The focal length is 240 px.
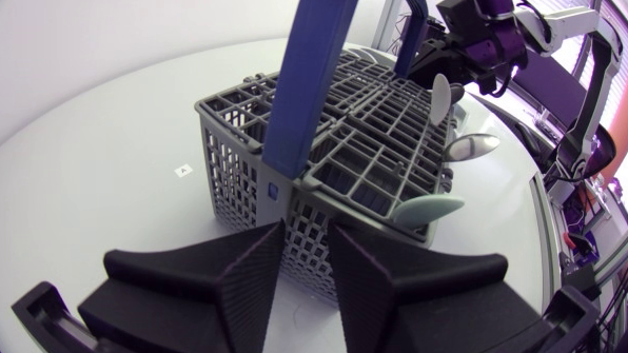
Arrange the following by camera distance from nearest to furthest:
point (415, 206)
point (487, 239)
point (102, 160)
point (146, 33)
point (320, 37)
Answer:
point (320, 37)
point (415, 206)
point (102, 160)
point (487, 239)
point (146, 33)

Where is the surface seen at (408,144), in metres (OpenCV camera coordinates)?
(0.063, -0.020, 0.149)

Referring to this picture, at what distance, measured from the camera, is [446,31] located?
1.124 metres

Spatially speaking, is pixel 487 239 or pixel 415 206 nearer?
pixel 415 206

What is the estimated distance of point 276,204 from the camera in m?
0.115

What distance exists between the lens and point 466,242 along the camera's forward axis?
0.817 feet

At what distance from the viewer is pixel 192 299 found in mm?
38

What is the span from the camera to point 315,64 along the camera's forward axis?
73mm

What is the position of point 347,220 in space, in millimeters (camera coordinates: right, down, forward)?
(14, 18, 97)

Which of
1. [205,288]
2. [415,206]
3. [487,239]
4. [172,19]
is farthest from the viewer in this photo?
[172,19]

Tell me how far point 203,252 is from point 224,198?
0.112 meters

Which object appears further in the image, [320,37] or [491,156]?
[491,156]

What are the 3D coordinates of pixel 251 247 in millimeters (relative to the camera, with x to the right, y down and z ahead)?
(-18, 21, 67)

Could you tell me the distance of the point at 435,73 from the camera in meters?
0.236

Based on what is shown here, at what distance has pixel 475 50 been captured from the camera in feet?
0.687

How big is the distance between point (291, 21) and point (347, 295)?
0.899 metres

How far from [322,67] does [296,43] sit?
0.012 metres

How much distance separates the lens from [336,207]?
97 millimetres

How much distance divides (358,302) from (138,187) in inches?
9.75

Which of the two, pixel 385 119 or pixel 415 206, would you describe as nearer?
pixel 415 206

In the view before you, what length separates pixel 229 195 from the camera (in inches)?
6.16

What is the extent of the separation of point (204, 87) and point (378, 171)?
1.250ft

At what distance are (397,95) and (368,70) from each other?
0.162 feet
